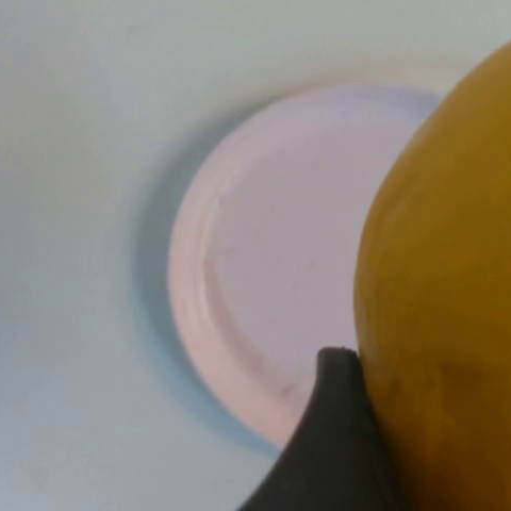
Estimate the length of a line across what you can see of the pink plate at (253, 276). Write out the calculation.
True size ≈ 16.1 cm
Edges: (223, 405), (331, 86)
Apparent size = √((331 − 223)² + (405 − 86)²) = 337 px
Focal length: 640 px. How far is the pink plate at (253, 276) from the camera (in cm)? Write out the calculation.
Distance = focal length × true size / apparent size = 640 × 16.1 / 337 = 30.6 cm
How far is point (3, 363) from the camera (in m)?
0.339
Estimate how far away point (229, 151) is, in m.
0.305
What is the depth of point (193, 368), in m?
0.328
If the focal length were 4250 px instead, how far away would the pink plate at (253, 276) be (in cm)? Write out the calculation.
Distance = focal length × true size / apparent size = 4250 × 16.1 / 337 = 203.0 cm
